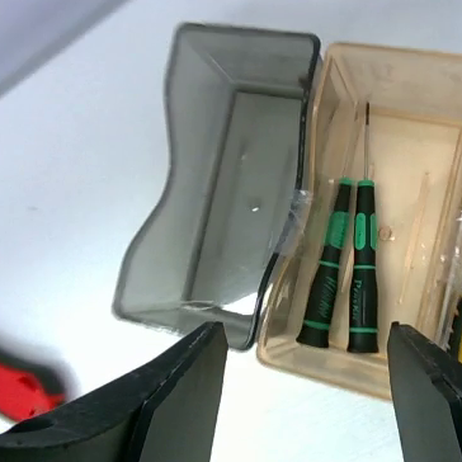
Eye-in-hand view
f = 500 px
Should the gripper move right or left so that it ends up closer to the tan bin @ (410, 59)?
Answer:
right
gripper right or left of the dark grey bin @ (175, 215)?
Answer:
right
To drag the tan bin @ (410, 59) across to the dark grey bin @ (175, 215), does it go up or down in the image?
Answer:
down
